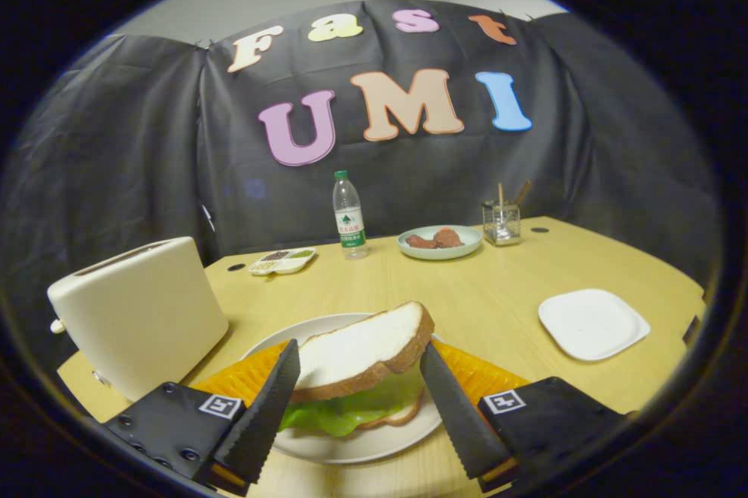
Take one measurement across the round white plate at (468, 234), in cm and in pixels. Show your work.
Real size ≈ 21.3 cm
Edge pixels: (398, 245), (481, 240)
Size in pixels = sqrt((481 - 398)^2 + (245 - 240)^2) = 83 px
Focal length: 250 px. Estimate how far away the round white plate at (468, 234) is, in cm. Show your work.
Distance = focal length * real size / size in pixels = 250 * 21.3 / 83 = 64.2 cm
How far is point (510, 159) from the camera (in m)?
0.731
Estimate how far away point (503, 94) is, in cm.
64.1
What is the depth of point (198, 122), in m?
0.764
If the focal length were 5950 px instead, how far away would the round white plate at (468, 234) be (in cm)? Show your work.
Distance = focal length * real size / size in pixels = 5950 * 21.3 / 83 = 1526.9 cm
